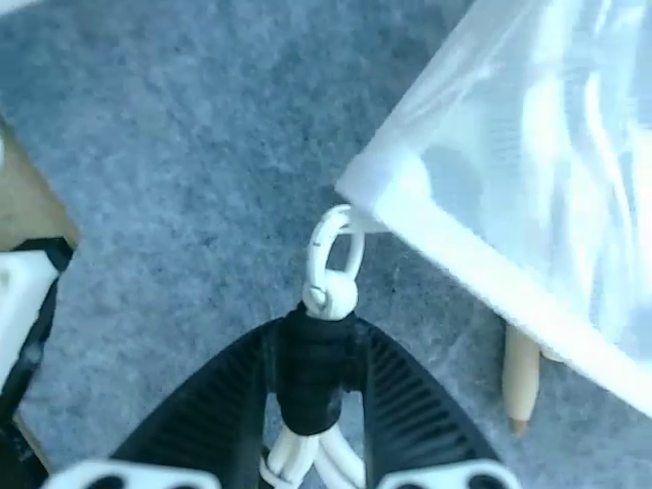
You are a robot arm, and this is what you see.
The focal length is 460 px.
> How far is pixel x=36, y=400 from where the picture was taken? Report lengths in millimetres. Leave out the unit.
157
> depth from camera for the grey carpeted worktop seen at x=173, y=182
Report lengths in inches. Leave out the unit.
5.9
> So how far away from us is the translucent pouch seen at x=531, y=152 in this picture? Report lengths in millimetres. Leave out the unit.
137
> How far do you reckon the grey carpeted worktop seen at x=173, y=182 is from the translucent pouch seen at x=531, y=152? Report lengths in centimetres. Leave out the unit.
11.1
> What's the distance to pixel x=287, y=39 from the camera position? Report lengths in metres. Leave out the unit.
0.145
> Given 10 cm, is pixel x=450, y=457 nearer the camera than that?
Yes
